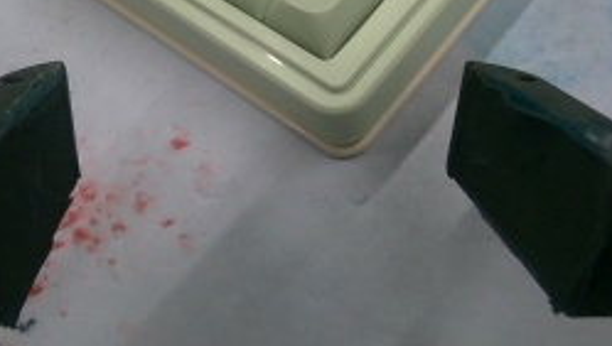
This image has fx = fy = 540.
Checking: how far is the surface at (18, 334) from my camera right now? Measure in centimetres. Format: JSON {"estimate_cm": 12.2}
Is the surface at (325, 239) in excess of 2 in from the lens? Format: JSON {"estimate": true}
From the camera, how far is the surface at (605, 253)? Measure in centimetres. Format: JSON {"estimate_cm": 8.0}
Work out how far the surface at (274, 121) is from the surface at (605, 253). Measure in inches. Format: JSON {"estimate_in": 3.0}
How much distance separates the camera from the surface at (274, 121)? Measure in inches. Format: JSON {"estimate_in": 5.2}
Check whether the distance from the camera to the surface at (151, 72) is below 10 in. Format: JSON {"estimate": true}
